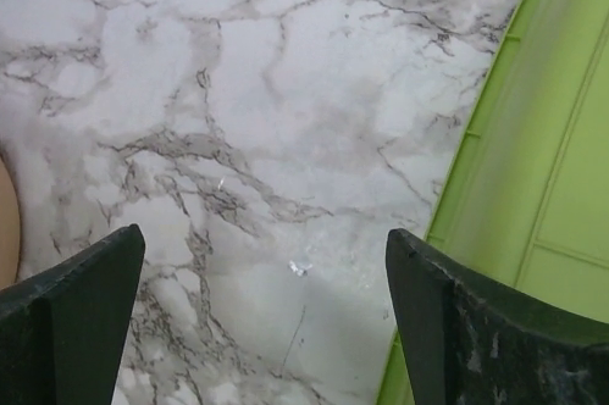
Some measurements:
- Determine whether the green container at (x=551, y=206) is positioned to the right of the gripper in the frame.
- yes
